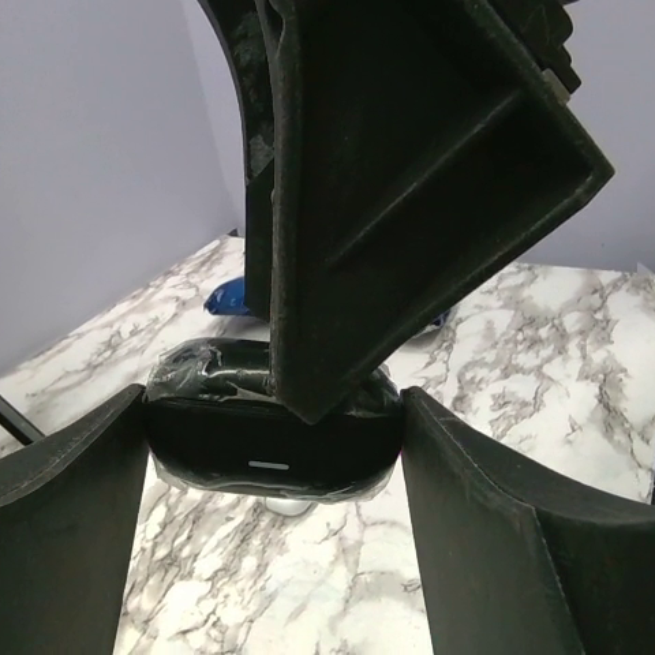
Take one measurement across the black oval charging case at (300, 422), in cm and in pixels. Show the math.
Real span ~ 6.5 cm
Edges: (143, 405), (403, 434)
Apparent span = sqrt((403 - 143)**2 + (434 - 405)**2) = 262 px
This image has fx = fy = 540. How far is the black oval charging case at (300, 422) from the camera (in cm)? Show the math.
Depth = focal length * real span / apparent span = 540 * 6.5 / 262 = 13.4 cm
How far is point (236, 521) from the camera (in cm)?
42.2
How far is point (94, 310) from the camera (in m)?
0.800
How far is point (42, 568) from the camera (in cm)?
8.5
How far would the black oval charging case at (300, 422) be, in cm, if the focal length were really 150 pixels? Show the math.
Depth = focal length * real span / apparent span = 150 * 6.5 / 262 = 3.7 cm
